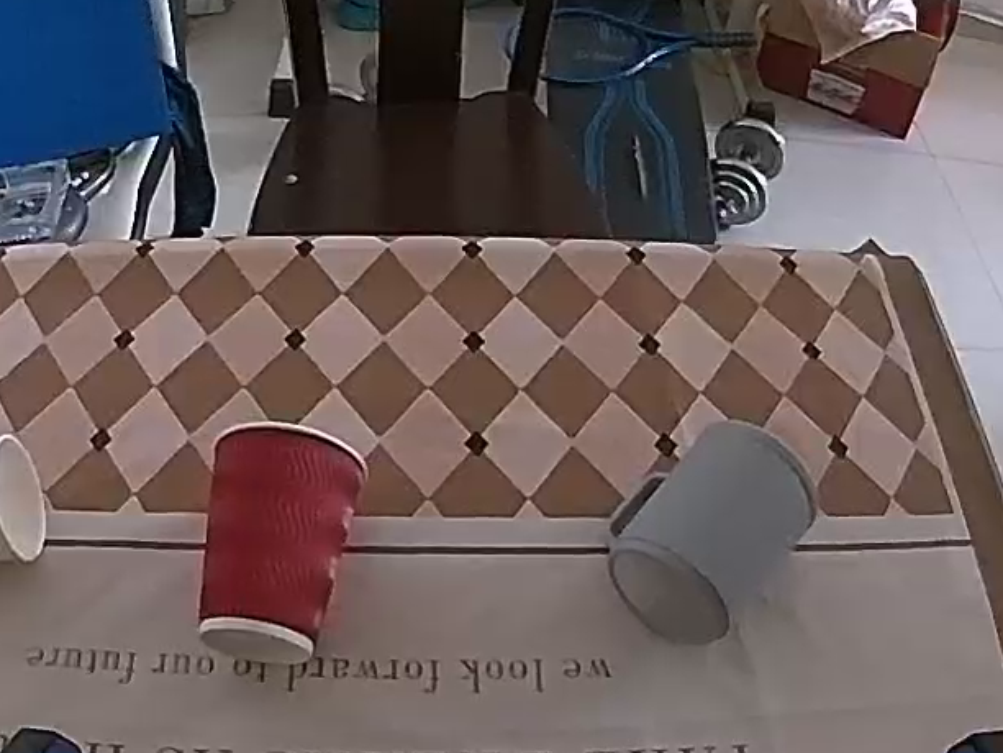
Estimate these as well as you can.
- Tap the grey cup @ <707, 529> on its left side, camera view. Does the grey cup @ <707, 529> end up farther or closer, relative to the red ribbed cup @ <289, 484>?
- farther
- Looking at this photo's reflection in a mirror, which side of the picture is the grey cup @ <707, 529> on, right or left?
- left
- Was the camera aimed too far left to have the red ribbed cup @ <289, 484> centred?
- no
